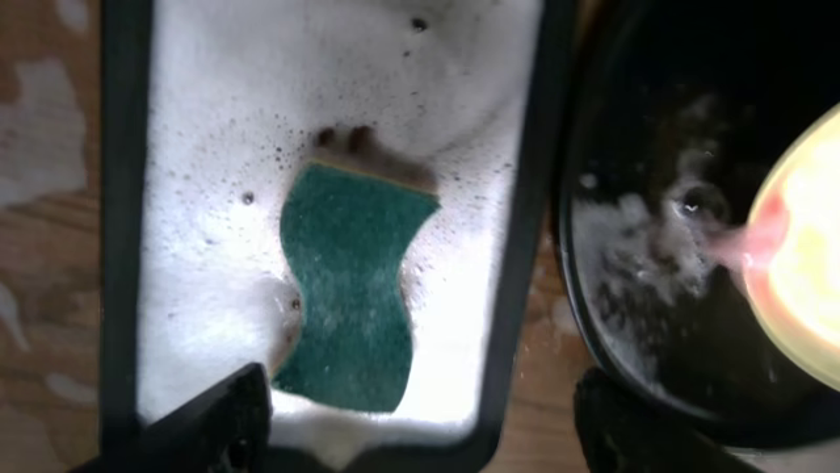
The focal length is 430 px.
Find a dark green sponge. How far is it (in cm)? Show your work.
Pixel: (355, 216)
Edge pixels: (326, 404), (365, 175)
Apparent span = √((365 − 326)² + (404 − 175)²) = 232 px
True span ≈ 11.6 cm
Distance from the camera = focal length × true span / apparent span = 430 × 11.6 / 232 = 21.5 cm
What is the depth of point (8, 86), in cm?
18.4
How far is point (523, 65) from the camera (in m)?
0.214
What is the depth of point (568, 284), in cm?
24.8
